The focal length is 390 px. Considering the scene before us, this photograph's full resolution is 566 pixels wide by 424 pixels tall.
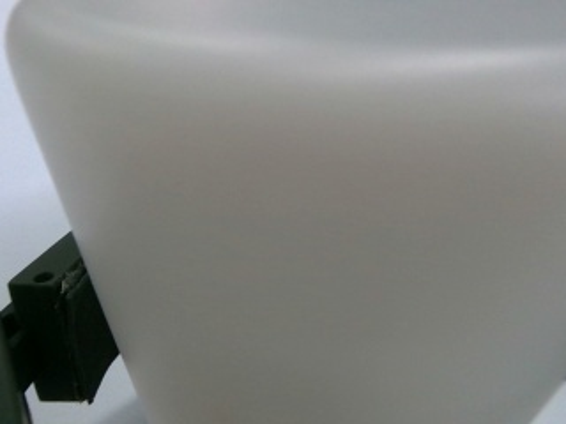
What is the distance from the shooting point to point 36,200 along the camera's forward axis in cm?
16.9

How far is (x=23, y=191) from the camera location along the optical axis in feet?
0.56

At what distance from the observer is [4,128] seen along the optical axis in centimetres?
19.2

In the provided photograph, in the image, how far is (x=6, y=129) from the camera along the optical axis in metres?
0.19

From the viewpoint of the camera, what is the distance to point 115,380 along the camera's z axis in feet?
0.38

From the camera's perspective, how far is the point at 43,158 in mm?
186

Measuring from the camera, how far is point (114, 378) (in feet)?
0.38
